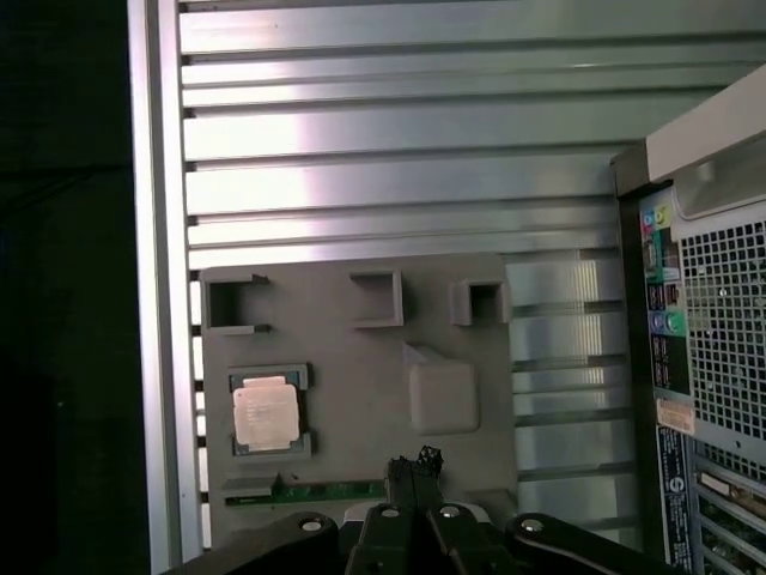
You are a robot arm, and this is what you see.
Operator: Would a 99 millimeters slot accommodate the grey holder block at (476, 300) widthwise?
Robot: Yep
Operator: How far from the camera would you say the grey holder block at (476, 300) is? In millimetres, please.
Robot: 333
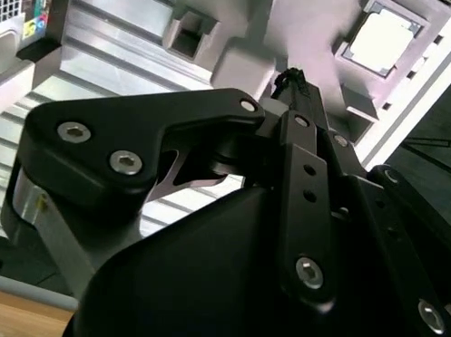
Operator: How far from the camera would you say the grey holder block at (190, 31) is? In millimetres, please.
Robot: 315
